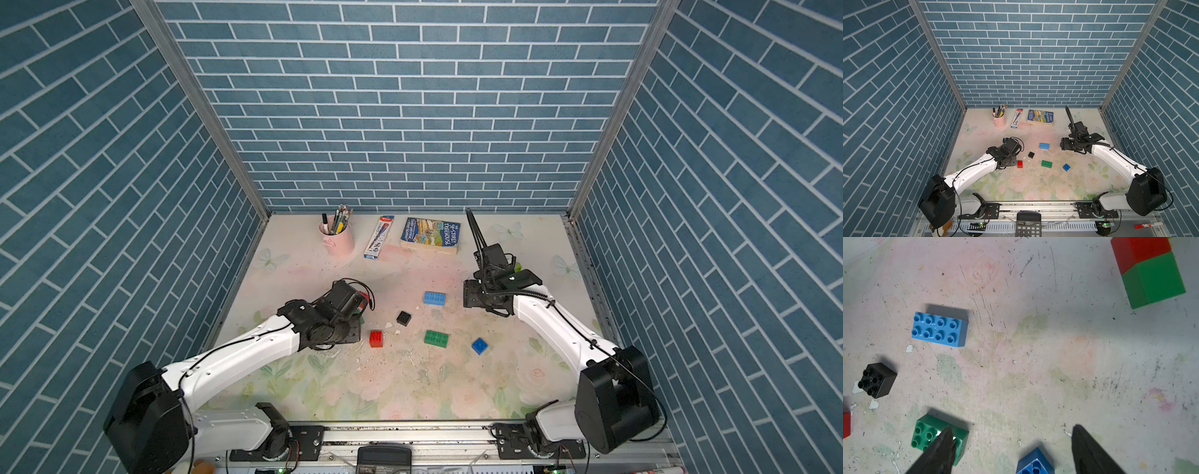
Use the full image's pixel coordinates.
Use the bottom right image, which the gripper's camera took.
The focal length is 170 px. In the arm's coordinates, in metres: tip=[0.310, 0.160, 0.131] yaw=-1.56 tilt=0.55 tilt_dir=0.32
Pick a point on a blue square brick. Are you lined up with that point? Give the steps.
Blue square brick: pixel (1034, 467)
Spot straight below the gripper: (1028, 384)
Error right in the picture ≈ 0.008 m
Error up in the picture ≈ -0.080 m
Picture right, in the arm's axes = (cos(yaw), sin(yaw)) = (cos(-1.56), sin(-1.56)) = (0.011, -1.000)
Picture up, in the arm's axes = (-sin(yaw), cos(yaw)) = (1.000, 0.011)
Move = error right · picture right + error up · picture up = 0.008 · (0.011, -1.000) + (-0.080) · (1.000, 0.011) = (-0.080, -0.009) m
New position = tip + move = (0.310, 0.160) + (-0.080, -0.009) = (0.230, 0.151) m
Length of the move = √((-0.080)² + (-0.009)²) = 0.081 m
Lined up (within 0.02 m)? 0.081 ≥ 0.02, so no
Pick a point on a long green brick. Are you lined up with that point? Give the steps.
Long green brick: pixel (925, 432)
Spot straight below the gripper: (1028, 384)
Error right in the picture ≈ -0.125 m
Error up in the picture ≈ -0.057 m
Picture right, in the arm's axes = (cos(yaw), sin(yaw)) = (cos(-1.56), sin(-1.56)) = (0.011, -1.000)
Picture up, in the arm's axes = (-sin(yaw), cos(yaw)) = (1.000, 0.011)
Move = error right · picture right + error up · picture up = -0.125 · (0.011, -1.000) + (-0.057) · (1.000, 0.011) = (-0.058, 0.124) m
New position = tip + move = (0.310, 0.160) + (-0.058, 0.124) = (0.252, 0.284) m
Length of the move = √((-0.058)² + 0.124²) = 0.137 m
Lined up (within 0.02 m)? 0.137 ≥ 0.02, so no
